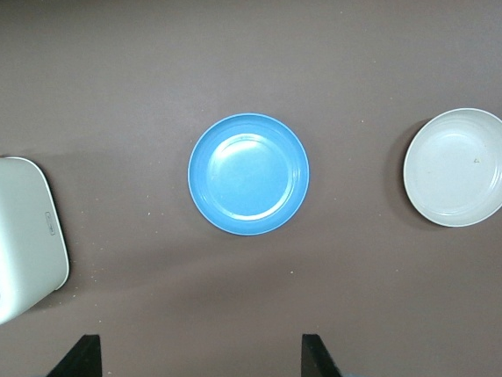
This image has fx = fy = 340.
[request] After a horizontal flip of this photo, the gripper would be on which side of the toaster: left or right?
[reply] Left
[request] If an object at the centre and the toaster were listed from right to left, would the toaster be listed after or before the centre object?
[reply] After
